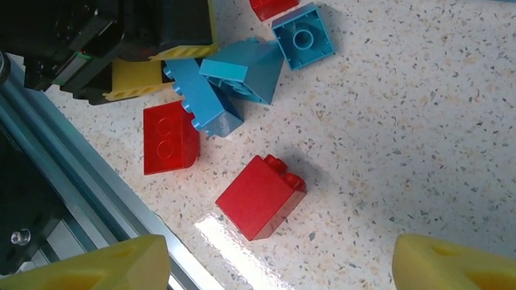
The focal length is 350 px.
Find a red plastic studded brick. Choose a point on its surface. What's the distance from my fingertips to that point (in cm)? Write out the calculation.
Where the fingertips would meet: at (279, 252), depth ≈ 9.3 cm
Red plastic studded brick: at (260, 194), depth ≈ 19.7 cm
Ahead = object depth - fingertip depth = 19.7 - 9.3 = 10.4 cm
Right of the fingertips ≈ -0.9 cm
Down from the fingertips ≈ 0.6 cm
Straight-line distance = sqrt(ahead^2 + right^2 + down^2) = sqrt(10.4^2 + (-0.9)^2 + 0.6^2) = 10.5 cm
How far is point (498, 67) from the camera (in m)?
0.203
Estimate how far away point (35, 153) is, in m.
0.301
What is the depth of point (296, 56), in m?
0.234
